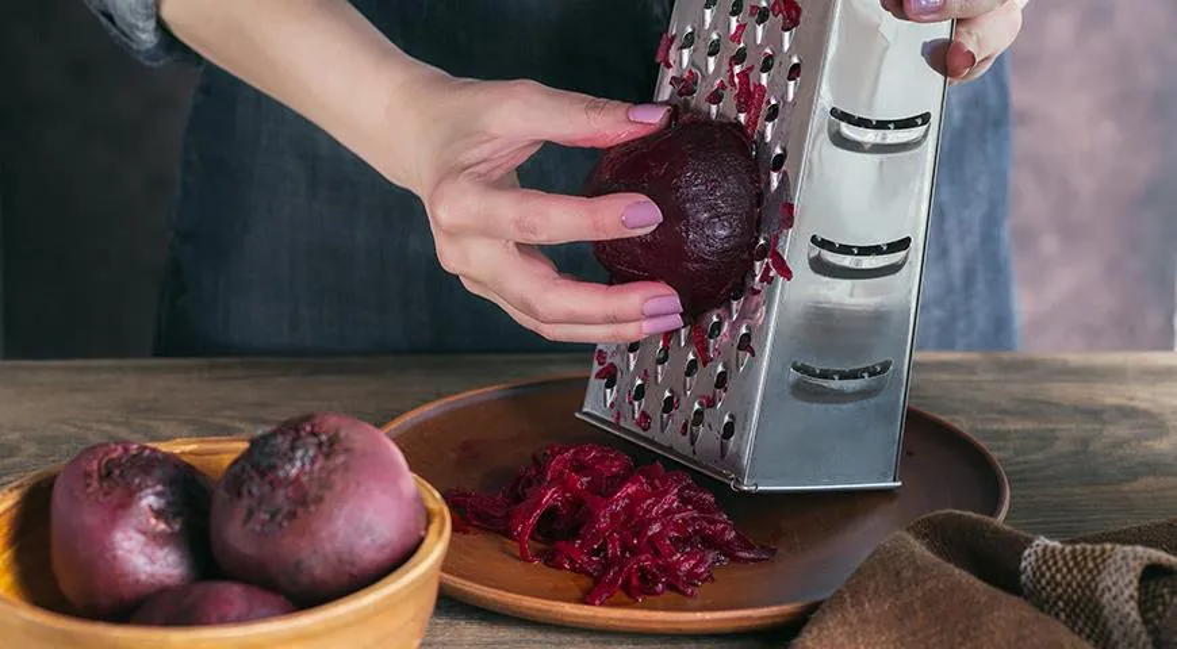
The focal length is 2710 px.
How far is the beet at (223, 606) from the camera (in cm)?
84.3
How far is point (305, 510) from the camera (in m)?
0.854
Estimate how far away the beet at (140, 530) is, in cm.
86.1
